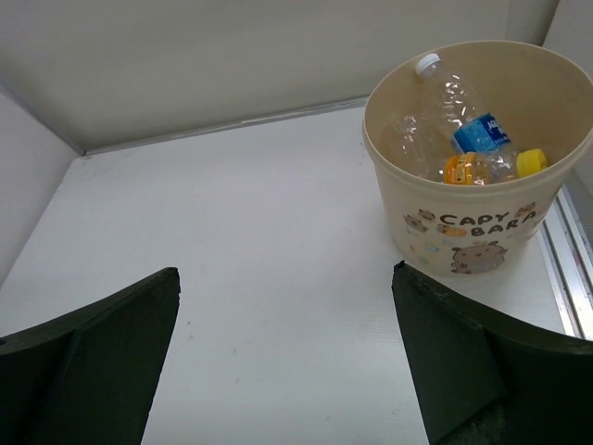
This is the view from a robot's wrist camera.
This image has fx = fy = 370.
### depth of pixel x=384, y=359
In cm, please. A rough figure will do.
~51cm

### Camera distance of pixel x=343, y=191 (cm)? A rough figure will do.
~70cm

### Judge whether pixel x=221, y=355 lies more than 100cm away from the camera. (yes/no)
no

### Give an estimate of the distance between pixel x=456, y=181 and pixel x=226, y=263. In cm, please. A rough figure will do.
~44cm

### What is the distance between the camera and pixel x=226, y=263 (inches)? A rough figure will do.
~27in

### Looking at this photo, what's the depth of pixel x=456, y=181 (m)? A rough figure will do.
~0.38m

